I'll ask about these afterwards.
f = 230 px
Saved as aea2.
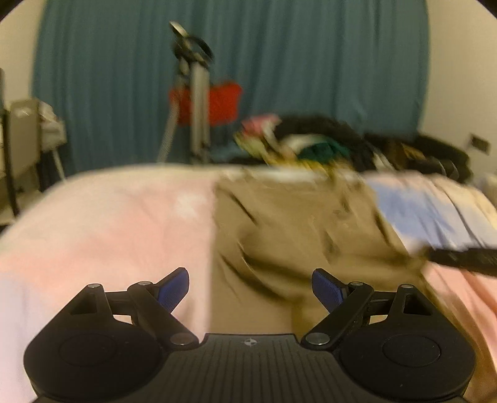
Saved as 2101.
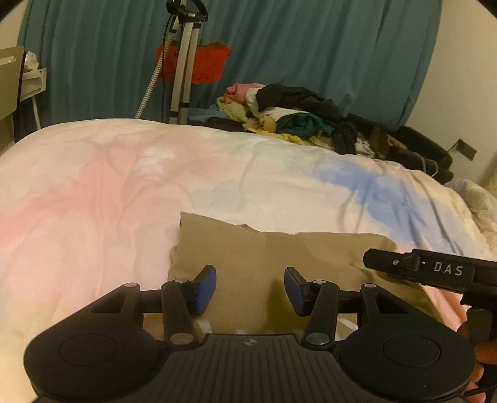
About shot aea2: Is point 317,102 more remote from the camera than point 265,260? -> yes
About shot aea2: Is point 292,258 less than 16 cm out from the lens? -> no
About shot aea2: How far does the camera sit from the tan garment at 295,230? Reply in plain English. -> Seen from the camera, the tan garment at 295,230 lies at a depth of 27.1 cm.
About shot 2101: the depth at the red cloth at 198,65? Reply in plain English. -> Seen from the camera, the red cloth at 198,65 lies at a depth of 87.1 cm.
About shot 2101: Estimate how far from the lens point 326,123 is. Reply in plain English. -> Judging by eye, point 326,123 is 106.8 cm from the camera.
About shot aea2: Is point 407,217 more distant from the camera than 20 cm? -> yes
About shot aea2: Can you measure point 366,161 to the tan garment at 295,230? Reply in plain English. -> Measured in 3D, the distance from point 366,161 to the tan garment at 295,230 is 99.7 cm.
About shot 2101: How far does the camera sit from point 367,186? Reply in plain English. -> The scene depth at point 367,186 is 38.3 cm.
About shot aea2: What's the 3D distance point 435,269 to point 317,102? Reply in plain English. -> As the crow flies, point 435,269 to point 317,102 is 140.8 cm.
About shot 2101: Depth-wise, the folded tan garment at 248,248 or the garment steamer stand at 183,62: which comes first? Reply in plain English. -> Comparing how far the folded tan garment at 248,248 and the garment steamer stand at 183,62 are from the camera, the nearer is the folded tan garment.
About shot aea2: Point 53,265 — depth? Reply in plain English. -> Measured from the camera, point 53,265 is 18.3 cm away.
